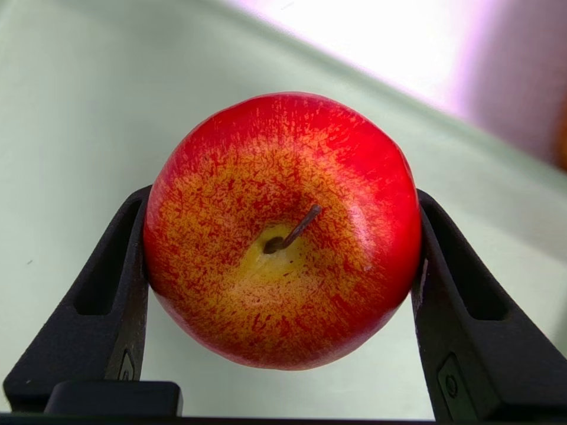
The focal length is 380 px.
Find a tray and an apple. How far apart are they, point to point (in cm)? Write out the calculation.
Tray: at (78, 83), depth ≈ 22.4 cm
Apple: at (283, 226), depth ≈ 8.8 cm
Offset in the image plane ≈ 13.2 cm
Depth offset = 22.4 - 8.8 = 13.6 cm
Straight-line distance = √(offset in the image plane² + depth offset²) = √(13.2² + 13.6²) = 19.0 cm
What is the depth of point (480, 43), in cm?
23.7
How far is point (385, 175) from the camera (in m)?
0.087
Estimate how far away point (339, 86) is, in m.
0.227
